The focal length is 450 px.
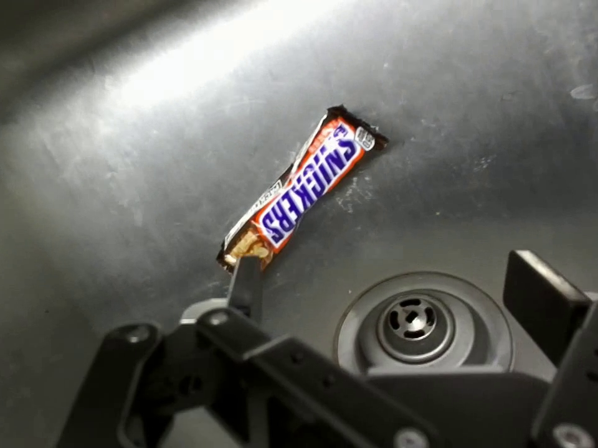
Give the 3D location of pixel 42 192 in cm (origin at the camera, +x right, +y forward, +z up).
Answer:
(-15.4, 27.3, 1.9)

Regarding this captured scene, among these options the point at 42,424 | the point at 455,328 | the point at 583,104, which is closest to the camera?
the point at 42,424

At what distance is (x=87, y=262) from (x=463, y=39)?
257 mm

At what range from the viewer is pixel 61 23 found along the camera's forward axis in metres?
0.241

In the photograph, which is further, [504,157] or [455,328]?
[455,328]

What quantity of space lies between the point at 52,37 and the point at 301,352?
24.1 centimetres

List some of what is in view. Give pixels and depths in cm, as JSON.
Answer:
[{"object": "stainless steel sink", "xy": [131, 162], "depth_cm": 27.6}, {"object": "drain", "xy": [412, 318], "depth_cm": 31.7}]

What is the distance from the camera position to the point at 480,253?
281mm

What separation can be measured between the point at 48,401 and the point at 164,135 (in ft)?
0.515

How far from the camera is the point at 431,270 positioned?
0.287 metres

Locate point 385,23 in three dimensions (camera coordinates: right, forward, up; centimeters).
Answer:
(4.7, 24.5, 10.9)

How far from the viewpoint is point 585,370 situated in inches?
3.31

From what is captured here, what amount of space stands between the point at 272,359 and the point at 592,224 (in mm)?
253

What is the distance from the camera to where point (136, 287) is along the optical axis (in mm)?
295

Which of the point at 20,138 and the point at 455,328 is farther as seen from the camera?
the point at 455,328

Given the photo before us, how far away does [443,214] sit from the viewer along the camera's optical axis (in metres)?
0.274

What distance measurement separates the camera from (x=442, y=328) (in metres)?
0.317

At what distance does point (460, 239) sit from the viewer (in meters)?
0.279
